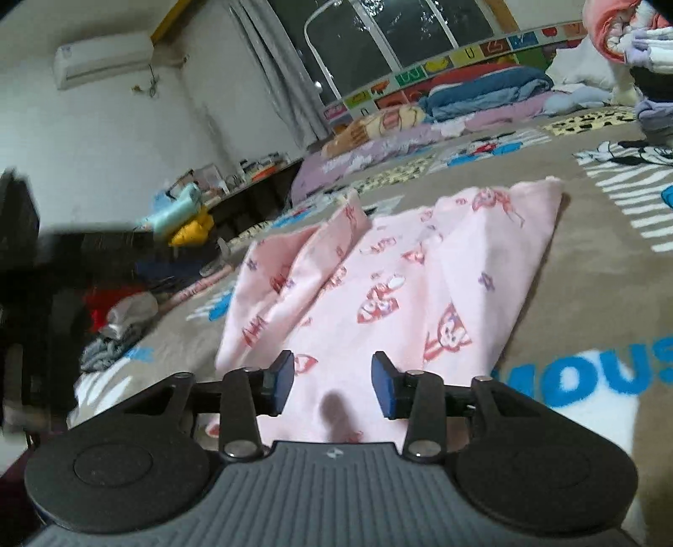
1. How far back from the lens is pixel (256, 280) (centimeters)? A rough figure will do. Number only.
29
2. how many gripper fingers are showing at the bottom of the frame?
There are two gripper fingers.
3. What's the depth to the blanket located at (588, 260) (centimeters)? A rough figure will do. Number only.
16
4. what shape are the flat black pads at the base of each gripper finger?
round, like discs
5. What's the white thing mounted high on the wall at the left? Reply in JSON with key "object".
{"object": "air conditioner"}
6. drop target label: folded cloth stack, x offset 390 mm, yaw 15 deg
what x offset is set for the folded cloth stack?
The x offset is set to 390 mm.
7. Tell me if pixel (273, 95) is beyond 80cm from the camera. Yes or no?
yes
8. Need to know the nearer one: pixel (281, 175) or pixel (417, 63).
pixel (417, 63)
